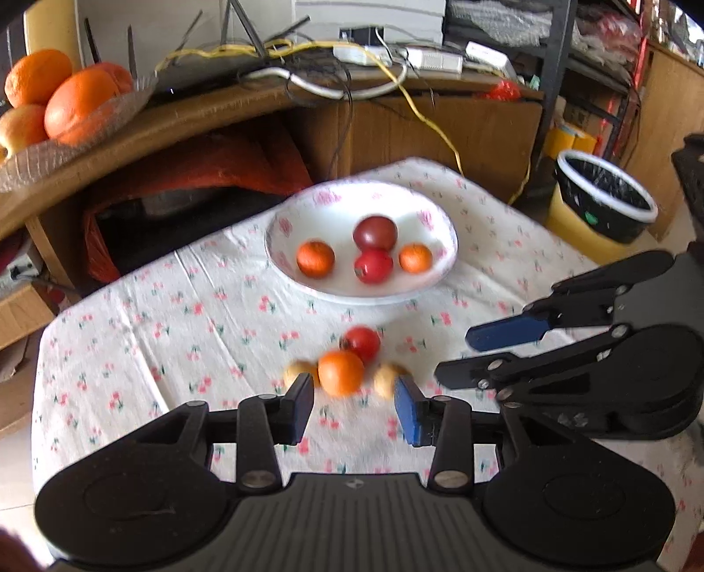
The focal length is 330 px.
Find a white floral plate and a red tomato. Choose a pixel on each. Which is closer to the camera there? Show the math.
White floral plate: at (427, 211), depth ≈ 32.8 cm
Red tomato: at (362, 343), depth ≈ 22.8 cm
Comparison: 22.8 < 32.8
Closer: red tomato
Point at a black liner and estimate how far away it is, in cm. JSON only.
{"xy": [614, 223], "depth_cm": 44.9}
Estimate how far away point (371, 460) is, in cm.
19.2
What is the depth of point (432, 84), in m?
0.375
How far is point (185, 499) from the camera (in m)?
0.048
